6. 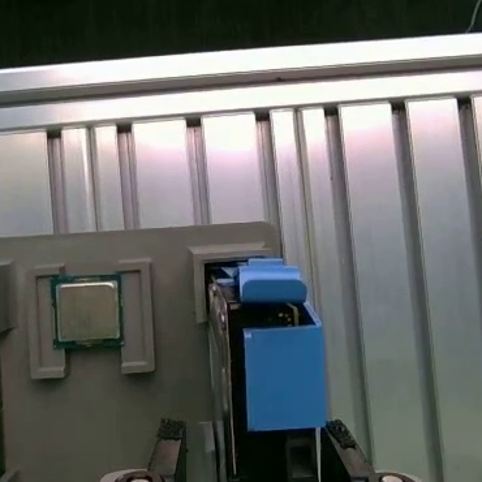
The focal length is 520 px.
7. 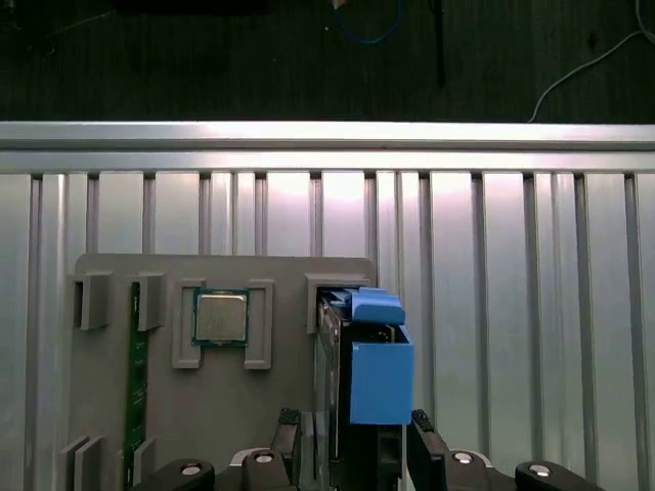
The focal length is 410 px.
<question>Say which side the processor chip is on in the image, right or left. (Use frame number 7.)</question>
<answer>Left</answer>
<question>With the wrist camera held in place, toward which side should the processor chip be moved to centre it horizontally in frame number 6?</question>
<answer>Right</answer>
